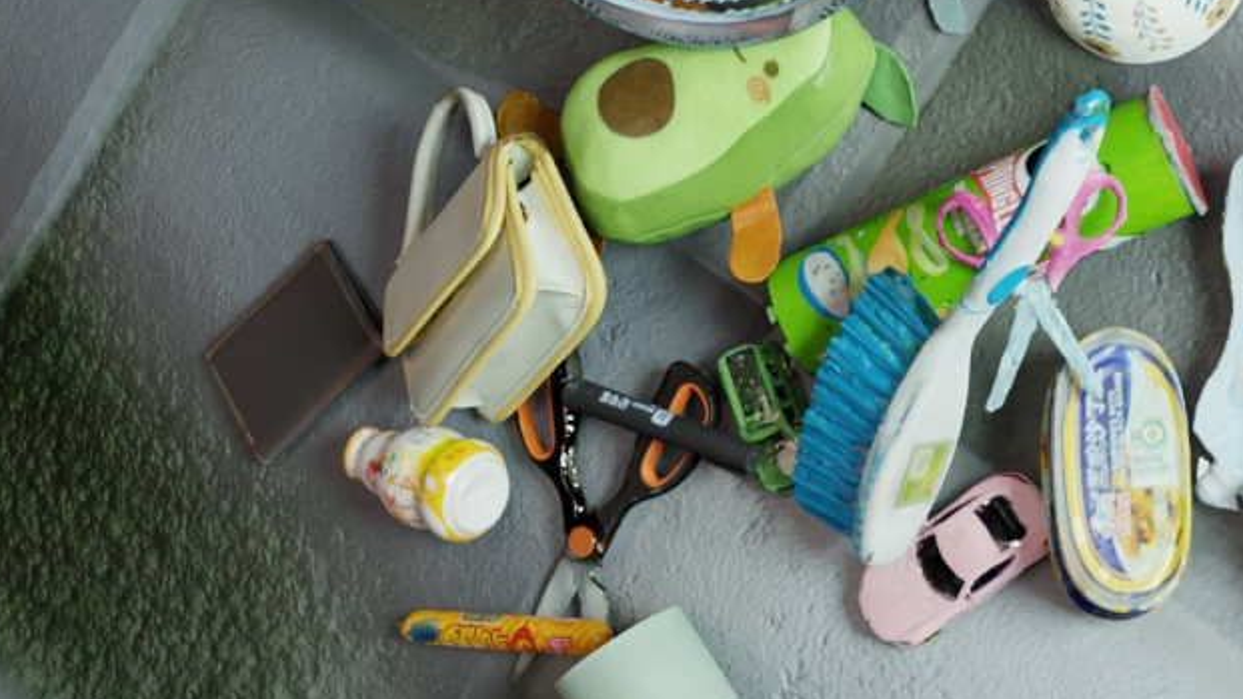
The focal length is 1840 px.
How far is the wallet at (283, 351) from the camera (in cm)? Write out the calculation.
Opposite edges: (230, 411), (363, 289)
True size across the line of sight ≈ 11.7 cm
Size in pixels = √((363 − 230)² + (411 − 289)²) = 180 px
Depth = focal length × true size / size in pixels = 1840 × 11.7 / 180 = 119.6 cm
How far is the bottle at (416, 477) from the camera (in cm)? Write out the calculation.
Opposite edges: (345, 446), (507, 506)
True size across the line of sight ≈ 10.5 cm
Size in pixels = √((507 − 345)² + (506 − 446)²) = 173 px
Depth = focal length × true size / size in pixels = 1840 × 10.5 / 173 = 111.7 cm
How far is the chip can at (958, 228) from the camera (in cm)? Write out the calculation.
Opposite edges: (780, 334), (1189, 145)
True size across the line of sight ≈ 24.2 cm
Size in pixels = √((1189 − 780)² + (334 − 145)²) = 451 px
Depth = focal length × true size / size in pixels = 1840 × 24.2 / 451 = 98.7 cm
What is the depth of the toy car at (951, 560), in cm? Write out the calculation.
Opposite edges: (867, 627), (1041, 494)
True size across the line of sight ≈ 11.9 cm
Size in pixels = √((1041 − 867)² + (627 − 494)²) = 219 px
Depth = focal length × true size / size in pixels = 1840 × 11.9 / 219 = 100.0 cm
